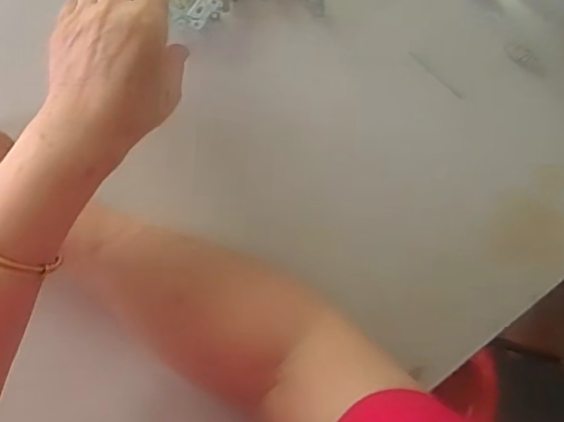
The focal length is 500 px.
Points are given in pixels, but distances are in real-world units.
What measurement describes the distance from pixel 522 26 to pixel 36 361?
50.6 cm

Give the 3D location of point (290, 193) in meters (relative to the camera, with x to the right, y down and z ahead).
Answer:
(0.008, -0.018, 0.456)

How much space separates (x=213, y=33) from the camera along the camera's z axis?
1.475 ft

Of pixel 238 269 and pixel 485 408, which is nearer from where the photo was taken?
pixel 238 269

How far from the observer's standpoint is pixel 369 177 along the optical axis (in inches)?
16.57

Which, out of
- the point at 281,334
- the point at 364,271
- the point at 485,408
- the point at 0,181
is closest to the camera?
the point at 0,181

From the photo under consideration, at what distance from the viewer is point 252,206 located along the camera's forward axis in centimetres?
46.7

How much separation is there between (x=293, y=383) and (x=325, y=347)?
32 millimetres

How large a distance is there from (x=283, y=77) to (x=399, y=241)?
17.7cm

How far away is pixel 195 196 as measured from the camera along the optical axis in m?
0.472

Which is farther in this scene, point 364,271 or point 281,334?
point 364,271

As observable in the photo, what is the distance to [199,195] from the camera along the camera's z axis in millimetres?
472

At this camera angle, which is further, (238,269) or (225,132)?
(225,132)

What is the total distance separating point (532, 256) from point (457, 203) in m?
0.073

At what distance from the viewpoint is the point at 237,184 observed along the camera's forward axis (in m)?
0.468

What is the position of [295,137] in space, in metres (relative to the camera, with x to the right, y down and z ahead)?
(0.012, -0.068, 0.449)

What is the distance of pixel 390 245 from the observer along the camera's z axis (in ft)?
1.358

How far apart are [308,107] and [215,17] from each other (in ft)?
0.396

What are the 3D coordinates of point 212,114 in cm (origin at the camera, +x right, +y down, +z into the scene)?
(-6.5, -9.1, 46.1)

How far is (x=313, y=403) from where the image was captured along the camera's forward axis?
1.075 feet

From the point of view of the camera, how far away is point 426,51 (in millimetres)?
435

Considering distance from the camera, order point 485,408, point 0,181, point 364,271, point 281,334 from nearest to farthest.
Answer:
point 0,181 → point 281,334 → point 364,271 → point 485,408

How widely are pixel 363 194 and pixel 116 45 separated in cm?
22.8
